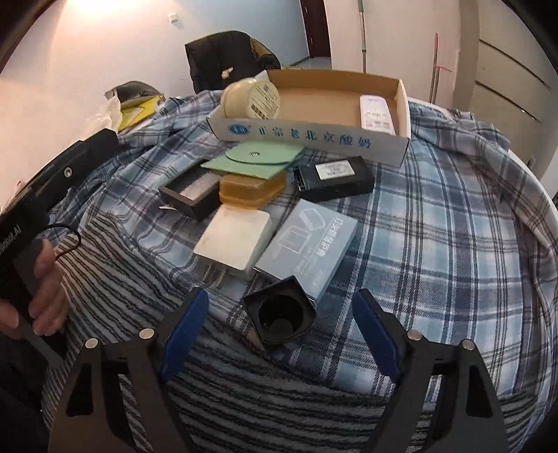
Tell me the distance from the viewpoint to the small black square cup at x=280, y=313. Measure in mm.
Around 108mm.
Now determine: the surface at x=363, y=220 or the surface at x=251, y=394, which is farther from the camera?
The surface at x=363, y=220.
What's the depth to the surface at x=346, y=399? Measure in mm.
Around 82mm.
